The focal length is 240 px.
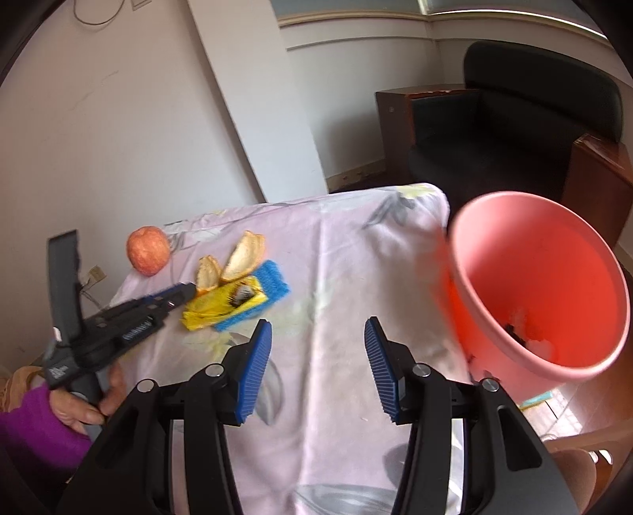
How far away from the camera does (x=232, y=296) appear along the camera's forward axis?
22.5 centimetres

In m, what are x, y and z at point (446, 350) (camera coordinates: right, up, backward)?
(0.096, -0.065, -0.154)

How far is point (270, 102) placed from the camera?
0.755 m

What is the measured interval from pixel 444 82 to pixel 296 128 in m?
1.126

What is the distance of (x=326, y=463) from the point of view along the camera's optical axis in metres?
0.125

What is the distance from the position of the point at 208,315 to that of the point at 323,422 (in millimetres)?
148

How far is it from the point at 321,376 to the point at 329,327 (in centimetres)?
4.6

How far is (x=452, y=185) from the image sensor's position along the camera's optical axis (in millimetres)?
607

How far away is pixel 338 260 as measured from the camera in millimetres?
265

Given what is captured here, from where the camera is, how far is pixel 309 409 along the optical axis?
16.1 centimetres

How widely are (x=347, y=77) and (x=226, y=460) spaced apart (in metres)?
1.349

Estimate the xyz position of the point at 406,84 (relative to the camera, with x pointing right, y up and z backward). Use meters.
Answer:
(0.512, 1.011, -1.063)

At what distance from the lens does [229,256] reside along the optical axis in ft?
1.049

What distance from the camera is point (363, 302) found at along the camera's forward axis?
0.219 m

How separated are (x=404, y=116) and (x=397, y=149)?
0.502 feet

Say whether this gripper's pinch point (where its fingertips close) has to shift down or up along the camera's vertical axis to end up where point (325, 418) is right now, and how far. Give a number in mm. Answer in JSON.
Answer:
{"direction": "down", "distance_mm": 79}

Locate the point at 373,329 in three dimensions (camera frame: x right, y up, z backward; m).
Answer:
(0.025, -0.031, -0.106)

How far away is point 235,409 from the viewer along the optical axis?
6.4 centimetres

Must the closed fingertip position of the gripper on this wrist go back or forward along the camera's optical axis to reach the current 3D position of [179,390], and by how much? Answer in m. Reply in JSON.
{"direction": "back", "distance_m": 0.060}

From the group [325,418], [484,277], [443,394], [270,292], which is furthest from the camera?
[484,277]

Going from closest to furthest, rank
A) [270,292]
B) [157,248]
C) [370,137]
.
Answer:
[270,292]
[157,248]
[370,137]

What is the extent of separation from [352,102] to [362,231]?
1114mm

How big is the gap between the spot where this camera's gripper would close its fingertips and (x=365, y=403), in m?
0.079

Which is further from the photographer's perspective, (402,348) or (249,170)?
(249,170)

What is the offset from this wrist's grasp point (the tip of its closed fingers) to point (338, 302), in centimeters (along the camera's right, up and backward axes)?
(1.8, -0.2, -9.8)

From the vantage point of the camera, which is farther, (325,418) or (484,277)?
(484,277)
